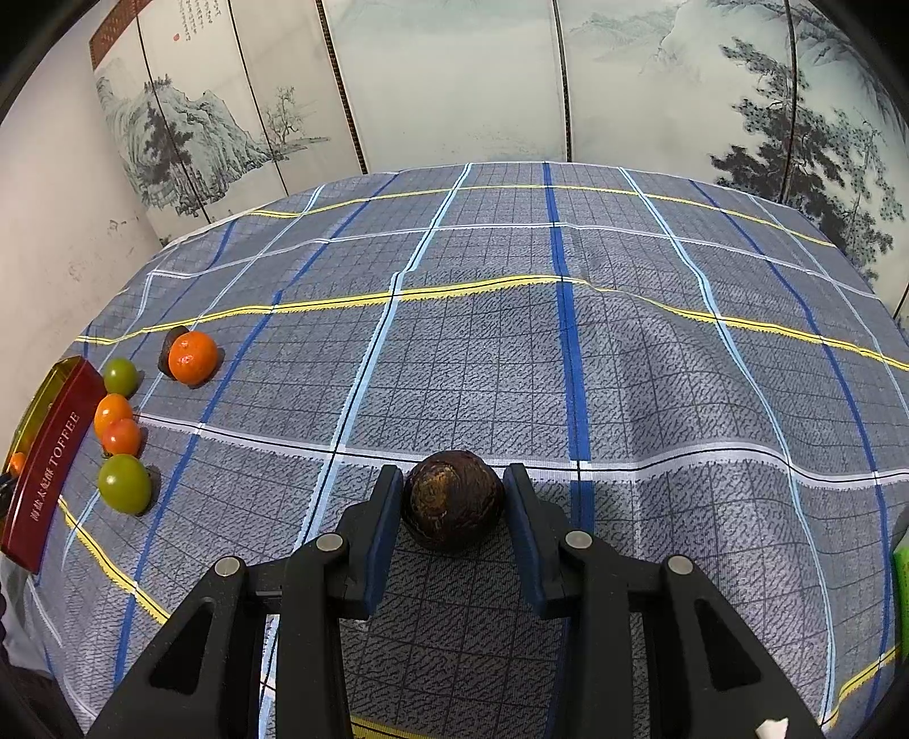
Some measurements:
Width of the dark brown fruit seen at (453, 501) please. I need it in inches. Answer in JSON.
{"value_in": 1.3}
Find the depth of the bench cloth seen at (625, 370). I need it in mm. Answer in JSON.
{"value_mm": 143}
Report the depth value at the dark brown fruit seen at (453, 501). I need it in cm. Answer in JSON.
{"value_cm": 10.1}
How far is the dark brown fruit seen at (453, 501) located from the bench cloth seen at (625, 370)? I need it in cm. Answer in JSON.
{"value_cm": 9.7}
